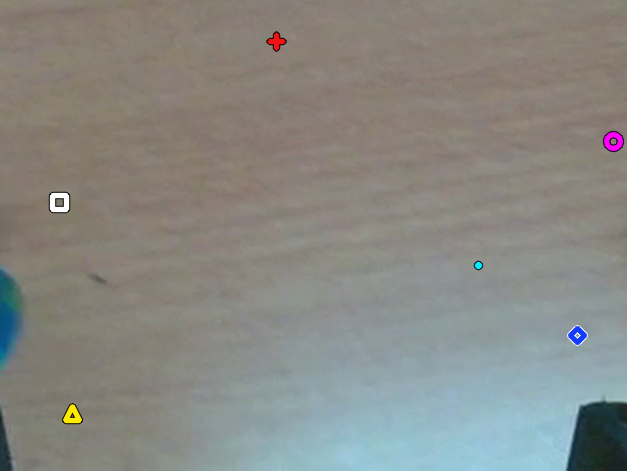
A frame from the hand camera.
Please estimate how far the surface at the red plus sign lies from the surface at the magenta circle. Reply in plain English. In the real scene, the surface at the red plus sign and the surface at the magenta circle are separated by 85 mm, point to point.
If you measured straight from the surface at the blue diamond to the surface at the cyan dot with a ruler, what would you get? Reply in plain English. distance from the surface at the blue diamond to the surface at the cyan dot is roughly 32 mm
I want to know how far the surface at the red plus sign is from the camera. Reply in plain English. The depth of the surface at the red plus sign is 184 mm.
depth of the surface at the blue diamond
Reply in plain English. The camera is separated from the surface at the blue diamond by 209 mm.
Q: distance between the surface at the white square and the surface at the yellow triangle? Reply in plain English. The direct distance between the surface at the white square and the surface at the yellow triangle works out to 51 mm.
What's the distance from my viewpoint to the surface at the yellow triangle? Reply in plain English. The surface at the yellow triangle lies at roughly 197 mm from the camera.
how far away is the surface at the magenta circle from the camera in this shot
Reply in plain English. In this image, the depth of the surface at the magenta circle is roughly 199 mm.
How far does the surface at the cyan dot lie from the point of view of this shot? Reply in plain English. As far as I can tell, the surface at the cyan dot is 202 mm from the camera.
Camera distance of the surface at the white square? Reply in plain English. Looking through the camera, the surface at the white square is about 186 mm away.
